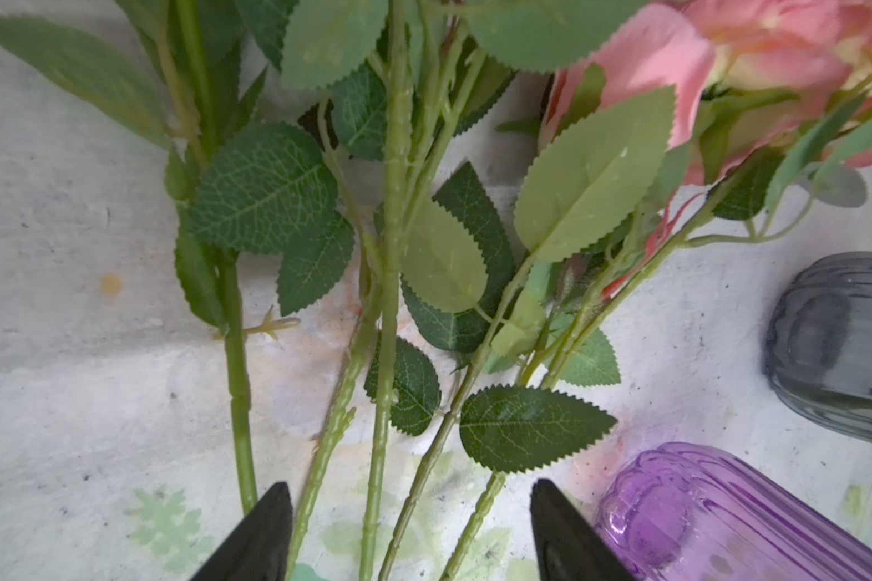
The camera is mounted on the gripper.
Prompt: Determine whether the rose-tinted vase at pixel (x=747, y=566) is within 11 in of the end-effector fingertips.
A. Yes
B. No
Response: A

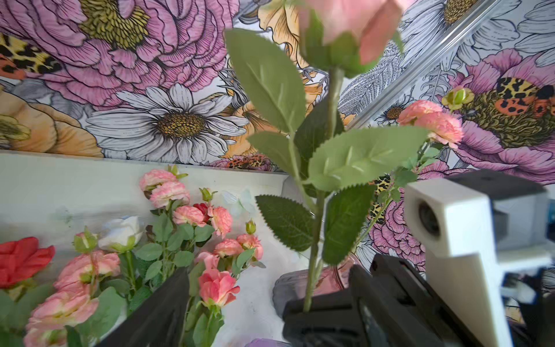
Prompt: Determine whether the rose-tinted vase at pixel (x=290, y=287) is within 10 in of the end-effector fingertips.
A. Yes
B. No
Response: B

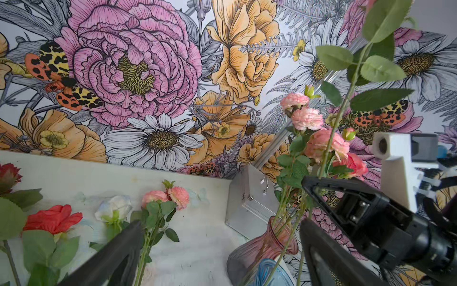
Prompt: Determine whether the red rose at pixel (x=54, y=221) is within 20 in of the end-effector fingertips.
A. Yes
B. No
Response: A

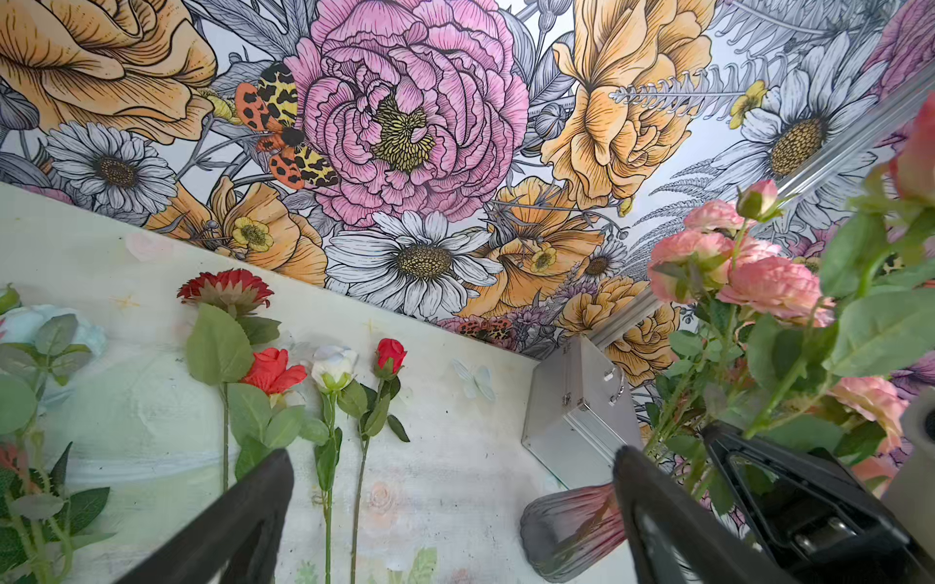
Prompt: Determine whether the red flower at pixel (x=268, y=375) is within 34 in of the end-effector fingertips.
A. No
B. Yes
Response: B

